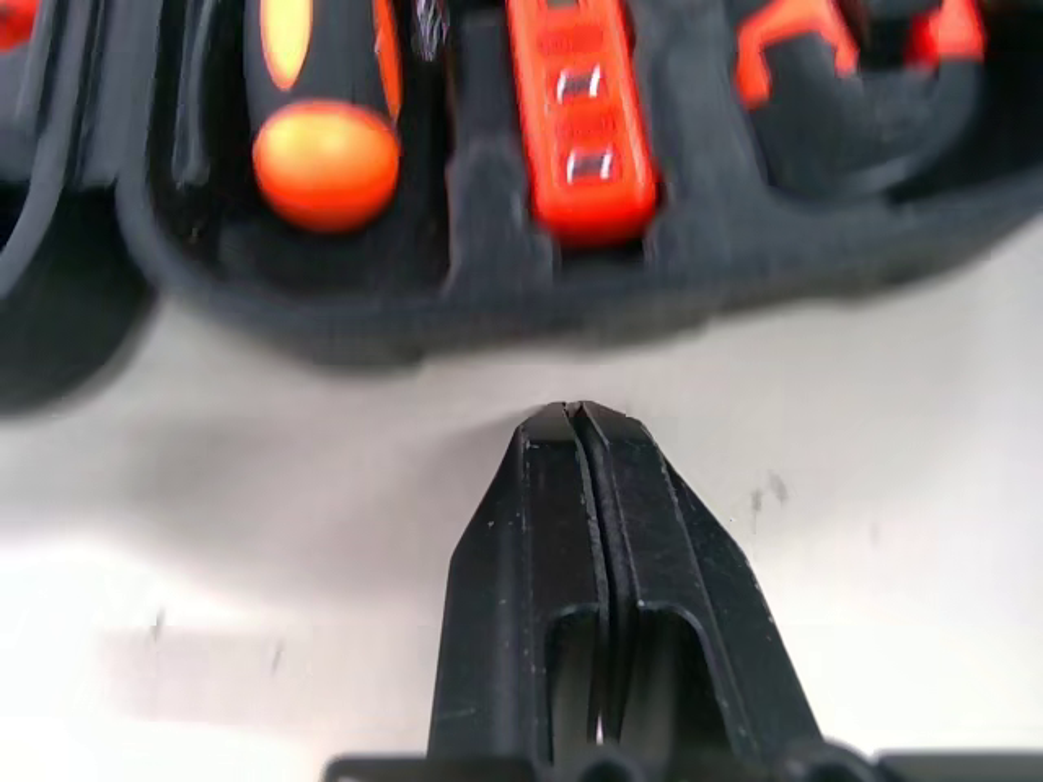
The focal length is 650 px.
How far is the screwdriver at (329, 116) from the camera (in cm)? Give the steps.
True size ≈ 2.4 cm
Edges: (250, 116), (396, 116)
Size in the image = 396 − 250 = 146 px
Depth = focal length × true size / size in the image = 650 × 2.4 / 146 = 10.7 cm
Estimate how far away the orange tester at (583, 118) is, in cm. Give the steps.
True size ≈ 1.9 cm
Edges: (522, 127), (639, 110)
Size in the image = √((639 − 522)² + (127 − 110)²) = 118 px
Depth = focal length × true size / size in the image = 650 × 1.9 / 118 = 10.5 cm
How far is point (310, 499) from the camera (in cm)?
10.6
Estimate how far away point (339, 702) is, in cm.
9.8
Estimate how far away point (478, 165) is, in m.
0.103
